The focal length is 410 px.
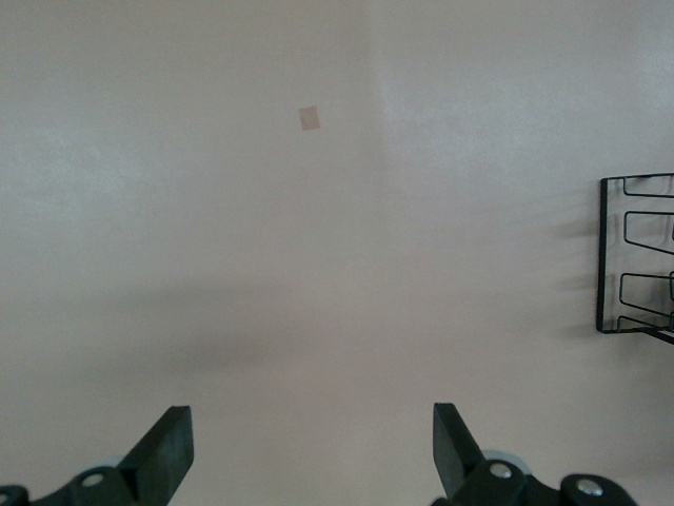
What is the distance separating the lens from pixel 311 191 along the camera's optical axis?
56.6 centimetres

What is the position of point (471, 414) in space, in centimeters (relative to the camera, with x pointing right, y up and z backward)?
(19.8, -23.7, -61.3)

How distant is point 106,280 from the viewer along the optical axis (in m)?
0.578

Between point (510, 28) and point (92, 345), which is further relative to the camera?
point (92, 345)

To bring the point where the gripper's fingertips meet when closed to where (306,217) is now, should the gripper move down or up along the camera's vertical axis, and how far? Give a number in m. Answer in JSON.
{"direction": "up", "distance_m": 0.118}

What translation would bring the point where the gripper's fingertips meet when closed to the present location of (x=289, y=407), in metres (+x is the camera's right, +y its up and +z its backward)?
(-0.066, -0.161, -0.443)

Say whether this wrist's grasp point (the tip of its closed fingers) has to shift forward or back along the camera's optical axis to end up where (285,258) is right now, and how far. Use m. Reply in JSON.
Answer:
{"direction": "forward", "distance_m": 0.413}

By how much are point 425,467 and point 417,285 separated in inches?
11.26

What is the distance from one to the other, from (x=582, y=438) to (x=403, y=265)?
390mm

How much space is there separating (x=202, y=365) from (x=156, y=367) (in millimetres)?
68

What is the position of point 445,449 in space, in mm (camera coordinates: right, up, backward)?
(34, -62, -131)

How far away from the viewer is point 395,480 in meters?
0.625

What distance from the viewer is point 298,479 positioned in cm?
62.2

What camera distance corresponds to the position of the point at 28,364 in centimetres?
59.2

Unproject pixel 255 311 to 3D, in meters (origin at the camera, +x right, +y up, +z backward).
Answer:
(-0.122, -0.077, -0.587)

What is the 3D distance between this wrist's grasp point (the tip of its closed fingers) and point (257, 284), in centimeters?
43.2

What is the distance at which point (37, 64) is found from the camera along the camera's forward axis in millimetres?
537

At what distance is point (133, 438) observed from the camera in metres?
0.610

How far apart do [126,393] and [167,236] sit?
0.244 m

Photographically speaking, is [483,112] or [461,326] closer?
[483,112]

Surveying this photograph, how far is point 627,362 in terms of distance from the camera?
60.6 centimetres

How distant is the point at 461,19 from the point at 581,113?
209 mm

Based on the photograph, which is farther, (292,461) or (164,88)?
(292,461)

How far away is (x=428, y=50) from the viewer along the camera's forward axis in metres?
0.543

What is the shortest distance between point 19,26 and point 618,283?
0.893m
